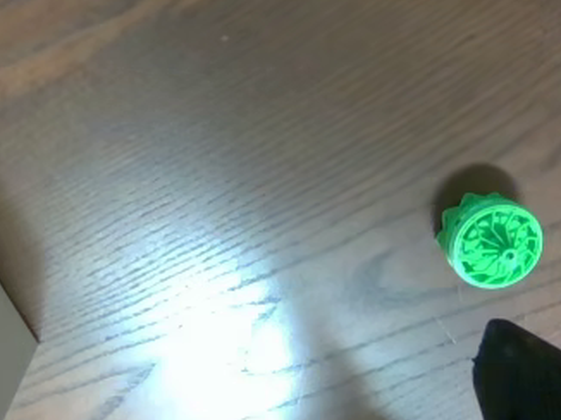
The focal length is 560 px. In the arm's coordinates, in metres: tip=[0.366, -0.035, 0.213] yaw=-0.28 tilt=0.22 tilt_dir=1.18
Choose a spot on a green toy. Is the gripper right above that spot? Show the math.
Green toy: pixel (491, 234)
Going straight down, the gripper lands at: (196, 132)
Offset right in the picture ≈ 0.163 m
Offset up in the picture ≈ -0.053 m
Picture right, in the arm's axes = (cos(yaw), sin(yaw)) = (cos(-0.28), sin(-0.28)) = (0.961, -0.276)
Picture up, in the arm's axes = (-sin(yaw), cos(yaw)) = (0.276, 0.961)
Move = offset right × picture right + offset up × picture up = 0.163 × (0.961, -0.276) + (-0.053) × (0.276, 0.961) = (0.142, -0.096) m
Goal = tip + move = (0.366, -0.035) + (0.142, -0.096) = (0.508, -0.131) m
Distance to move = √(0.142² + (-0.096)²) = 0.171 m
Lined up (within 0.02 m)? 0.171 ≥ 0.02, so no
